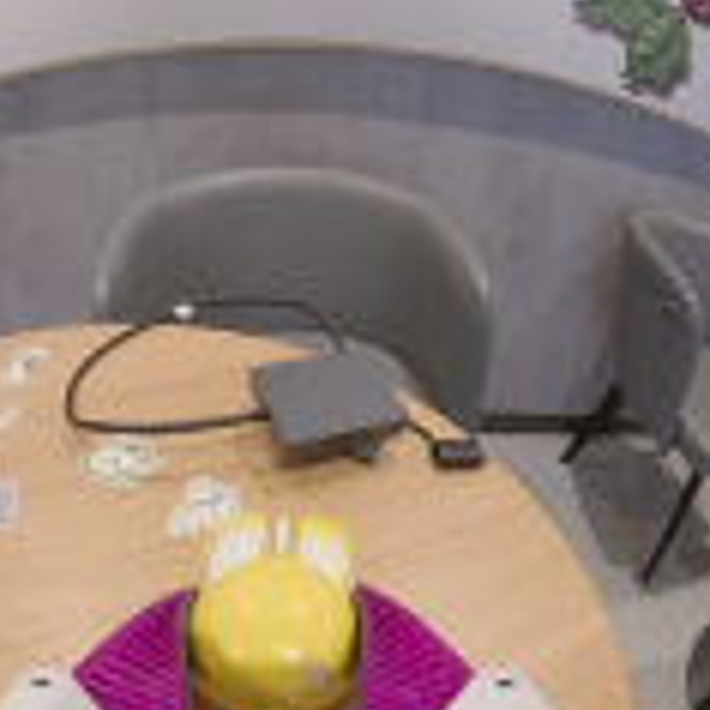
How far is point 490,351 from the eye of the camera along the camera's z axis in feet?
2.71

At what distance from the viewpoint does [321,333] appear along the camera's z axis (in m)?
1.06

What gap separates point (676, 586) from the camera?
1.17 m

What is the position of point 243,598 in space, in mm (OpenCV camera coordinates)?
(-27, 62, 122)

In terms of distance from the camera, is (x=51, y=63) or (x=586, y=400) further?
(x=586, y=400)

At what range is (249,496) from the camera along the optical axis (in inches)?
9.89

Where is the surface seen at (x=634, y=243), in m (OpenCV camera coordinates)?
(0.670, -0.274, 1.099)

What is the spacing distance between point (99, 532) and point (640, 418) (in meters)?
1.23

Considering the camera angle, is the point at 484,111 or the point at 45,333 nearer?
the point at 45,333

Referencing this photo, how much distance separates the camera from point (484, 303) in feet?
2.64

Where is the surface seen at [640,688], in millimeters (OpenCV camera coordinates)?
(727, 749, 914)

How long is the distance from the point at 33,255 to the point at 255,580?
140.9cm

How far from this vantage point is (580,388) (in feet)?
5.26

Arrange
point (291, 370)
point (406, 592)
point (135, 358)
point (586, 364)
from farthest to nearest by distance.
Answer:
point (586, 364) > point (135, 358) > point (291, 370) > point (406, 592)

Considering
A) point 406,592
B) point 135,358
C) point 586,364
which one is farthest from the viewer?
point 586,364

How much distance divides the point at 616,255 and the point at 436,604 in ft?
4.64

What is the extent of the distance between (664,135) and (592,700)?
1458 mm

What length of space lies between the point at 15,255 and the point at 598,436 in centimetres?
191.9

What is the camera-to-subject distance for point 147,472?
0.26m

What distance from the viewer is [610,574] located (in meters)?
1.21

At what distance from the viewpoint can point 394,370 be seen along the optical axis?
3.305 feet

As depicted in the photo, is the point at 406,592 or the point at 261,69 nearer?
the point at 406,592

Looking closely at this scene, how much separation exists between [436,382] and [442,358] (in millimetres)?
49
